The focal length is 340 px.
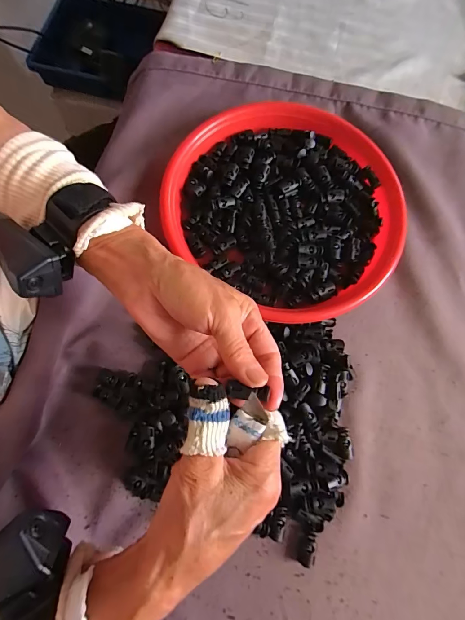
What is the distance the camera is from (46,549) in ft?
0.651

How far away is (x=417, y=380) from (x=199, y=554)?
272 millimetres

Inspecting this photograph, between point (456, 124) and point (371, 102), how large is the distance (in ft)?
0.360

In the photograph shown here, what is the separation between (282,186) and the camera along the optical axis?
368mm

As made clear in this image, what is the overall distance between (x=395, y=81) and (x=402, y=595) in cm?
57.0

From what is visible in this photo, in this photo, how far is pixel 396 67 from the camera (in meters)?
0.452

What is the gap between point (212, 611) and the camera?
0.297 m

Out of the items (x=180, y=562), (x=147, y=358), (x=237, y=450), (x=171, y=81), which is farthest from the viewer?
(x=171, y=81)

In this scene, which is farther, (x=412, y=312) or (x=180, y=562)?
(x=412, y=312)

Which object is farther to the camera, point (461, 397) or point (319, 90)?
point (319, 90)

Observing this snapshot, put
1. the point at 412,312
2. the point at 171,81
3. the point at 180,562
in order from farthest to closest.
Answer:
the point at 171,81 → the point at 412,312 → the point at 180,562

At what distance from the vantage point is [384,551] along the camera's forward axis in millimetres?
318

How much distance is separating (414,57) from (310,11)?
16.0 cm

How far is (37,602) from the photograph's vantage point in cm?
20.3

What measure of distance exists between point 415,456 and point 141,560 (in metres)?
0.267

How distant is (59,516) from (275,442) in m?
0.143

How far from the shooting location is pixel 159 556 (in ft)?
0.616

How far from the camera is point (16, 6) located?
4.687 ft

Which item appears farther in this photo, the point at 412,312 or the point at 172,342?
the point at 412,312

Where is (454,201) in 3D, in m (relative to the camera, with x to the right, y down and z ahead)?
(0.258, -0.129, 0.399)

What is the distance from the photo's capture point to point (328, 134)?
0.392 m

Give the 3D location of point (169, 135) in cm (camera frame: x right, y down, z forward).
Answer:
(-7.9, -21.7, 40.5)

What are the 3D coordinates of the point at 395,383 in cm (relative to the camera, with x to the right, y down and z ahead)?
(16.4, 7.3, 35.5)
